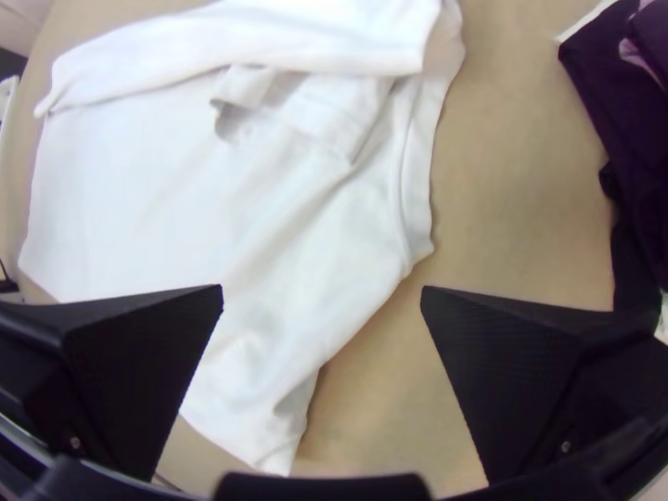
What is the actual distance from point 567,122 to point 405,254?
171 mm

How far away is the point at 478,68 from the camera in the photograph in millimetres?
200

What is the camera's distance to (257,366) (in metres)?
0.225

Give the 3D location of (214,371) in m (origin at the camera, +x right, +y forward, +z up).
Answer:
(-0.098, 0.240, -0.104)

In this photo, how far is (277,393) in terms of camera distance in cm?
21.8

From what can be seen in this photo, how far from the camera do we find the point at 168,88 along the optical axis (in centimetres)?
26.2

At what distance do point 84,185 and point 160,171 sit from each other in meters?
0.146

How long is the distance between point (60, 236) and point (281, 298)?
358 mm

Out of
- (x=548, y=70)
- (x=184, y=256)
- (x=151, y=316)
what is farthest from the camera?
(x=184, y=256)

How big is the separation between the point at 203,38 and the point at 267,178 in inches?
5.84

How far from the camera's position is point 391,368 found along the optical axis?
0.231 m

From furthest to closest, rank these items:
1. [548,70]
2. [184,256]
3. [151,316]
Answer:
[184,256] → [548,70] → [151,316]

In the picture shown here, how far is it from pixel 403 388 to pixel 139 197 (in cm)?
30.0

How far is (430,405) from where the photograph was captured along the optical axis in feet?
0.739

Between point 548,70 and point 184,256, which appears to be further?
point 184,256

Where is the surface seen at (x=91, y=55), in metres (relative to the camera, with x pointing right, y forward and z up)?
(-0.356, 0.296, 0.272)

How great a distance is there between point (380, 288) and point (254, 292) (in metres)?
0.089

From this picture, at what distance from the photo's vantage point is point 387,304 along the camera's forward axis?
0.750 ft

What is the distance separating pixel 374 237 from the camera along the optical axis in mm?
200

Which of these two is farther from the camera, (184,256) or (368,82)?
(184,256)

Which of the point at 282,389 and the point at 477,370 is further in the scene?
the point at 282,389

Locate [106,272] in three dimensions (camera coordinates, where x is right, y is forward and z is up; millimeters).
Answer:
(-258, 297, -33)

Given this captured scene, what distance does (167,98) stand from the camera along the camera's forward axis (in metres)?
0.262
